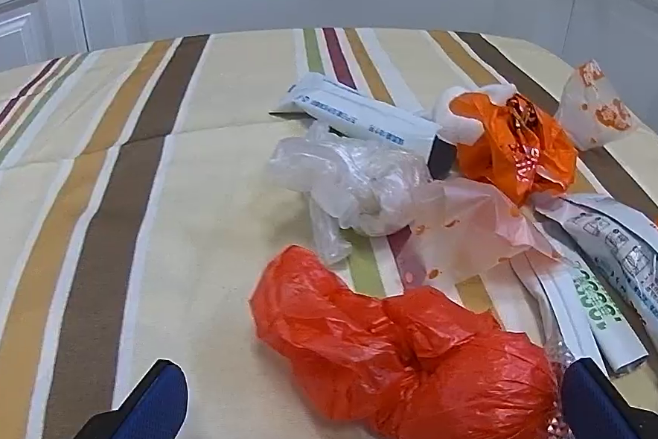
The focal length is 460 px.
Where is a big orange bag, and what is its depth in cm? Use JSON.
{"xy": [458, 389], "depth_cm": 10.9}
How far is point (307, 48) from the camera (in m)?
0.385
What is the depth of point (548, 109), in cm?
32.1
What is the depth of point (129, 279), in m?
0.176
